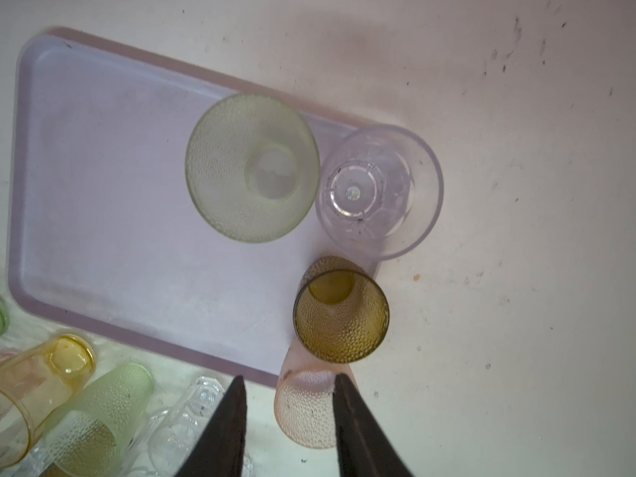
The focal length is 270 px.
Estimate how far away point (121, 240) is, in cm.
28.8
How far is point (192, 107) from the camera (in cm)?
25.8
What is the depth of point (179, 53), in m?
0.25
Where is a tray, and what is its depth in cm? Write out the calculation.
Location: (122, 267)
Edges: (124, 342), (206, 70)
Span in the image = sqrt((206 - 124)^2 + (342 - 70)^2) = 284 px
Real span ≈ 28.5 cm
Depth = focal length * real span / span in the image = 270 * 28.5 / 284 = 27.1 cm
